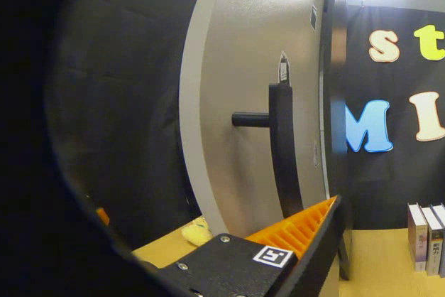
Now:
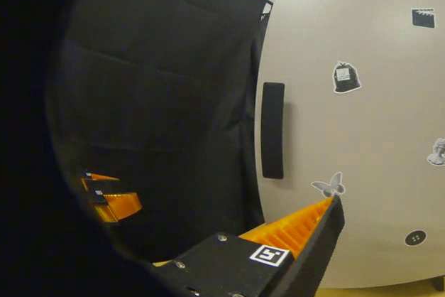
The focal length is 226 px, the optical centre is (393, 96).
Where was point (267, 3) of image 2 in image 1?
[196, 3]
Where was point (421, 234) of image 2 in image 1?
hidden
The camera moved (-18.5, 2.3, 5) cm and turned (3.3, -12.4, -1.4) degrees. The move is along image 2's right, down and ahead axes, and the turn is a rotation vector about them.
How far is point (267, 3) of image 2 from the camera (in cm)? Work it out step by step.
Same point in image 1: (196, 3)
Lens distortion: too large to triangulate
Depth by eye ≈ 99.2 cm
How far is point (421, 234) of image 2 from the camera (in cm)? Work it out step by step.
Same point in image 1: hidden, so can't triangulate
Depth by eye ≈ 34.2 cm
